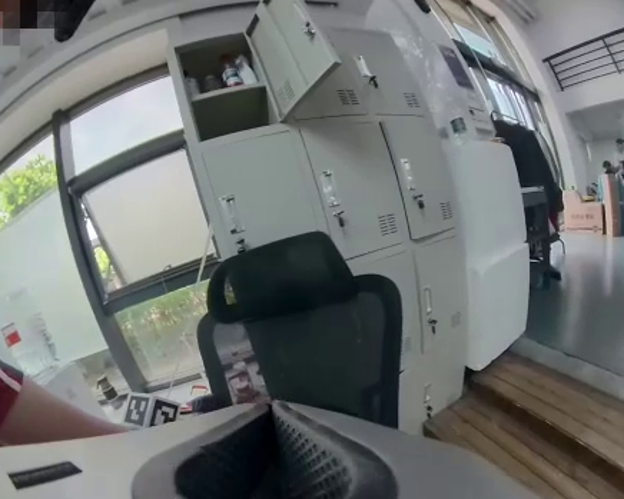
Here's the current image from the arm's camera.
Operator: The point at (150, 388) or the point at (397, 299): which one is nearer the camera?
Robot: The point at (397, 299) is nearer.
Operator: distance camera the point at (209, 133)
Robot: Roughly 0.775 meters from the viewpoint.
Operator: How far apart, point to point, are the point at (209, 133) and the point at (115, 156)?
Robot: Best guess: 0.859 meters.
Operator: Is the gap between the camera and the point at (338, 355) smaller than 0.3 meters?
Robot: no
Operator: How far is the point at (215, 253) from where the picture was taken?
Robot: It's 1.208 meters away.
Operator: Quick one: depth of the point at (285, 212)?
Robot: 0.624 meters.
